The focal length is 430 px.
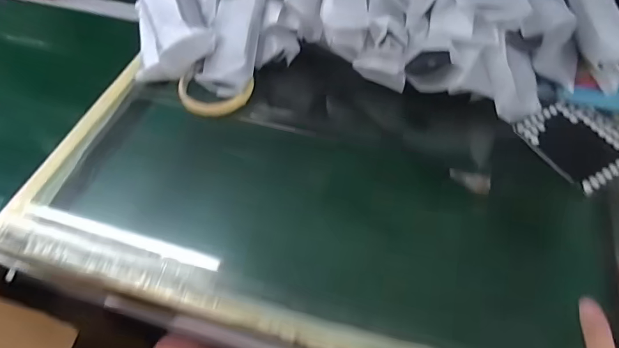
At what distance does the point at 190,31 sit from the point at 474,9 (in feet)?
1.02

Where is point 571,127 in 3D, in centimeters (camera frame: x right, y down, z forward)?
(28.3, -5.1, 43.6)

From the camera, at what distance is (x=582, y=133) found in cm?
43.1

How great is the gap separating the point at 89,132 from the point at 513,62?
0.48 metres

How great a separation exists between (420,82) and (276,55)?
0.18m

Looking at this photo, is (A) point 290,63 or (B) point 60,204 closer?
(B) point 60,204

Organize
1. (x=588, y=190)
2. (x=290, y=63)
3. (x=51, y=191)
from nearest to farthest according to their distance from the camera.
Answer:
(x=588, y=190), (x=51, y=191), (x=290, y=63)

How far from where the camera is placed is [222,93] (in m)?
0.51

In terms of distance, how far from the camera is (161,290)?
1.254 ft

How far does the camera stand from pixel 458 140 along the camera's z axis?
1.677 feet

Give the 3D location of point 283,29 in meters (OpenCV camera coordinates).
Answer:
(-0.030, -0.178, 0.510)

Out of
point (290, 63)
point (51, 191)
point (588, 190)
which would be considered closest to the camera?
point (588, 190)

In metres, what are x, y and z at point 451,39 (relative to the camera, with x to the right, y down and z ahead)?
(0.144, -0.137, 0.411)

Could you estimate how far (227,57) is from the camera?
0.50 metres

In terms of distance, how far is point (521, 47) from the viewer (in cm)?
45.8

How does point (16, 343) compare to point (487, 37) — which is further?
point (16, 343)

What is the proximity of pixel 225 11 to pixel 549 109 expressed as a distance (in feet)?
1.30

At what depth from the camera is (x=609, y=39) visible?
0.43 meters

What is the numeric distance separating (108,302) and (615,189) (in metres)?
0.53

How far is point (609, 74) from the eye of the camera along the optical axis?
0.44 meters

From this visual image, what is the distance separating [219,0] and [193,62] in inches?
3.62

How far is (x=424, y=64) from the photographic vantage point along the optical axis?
0.45m
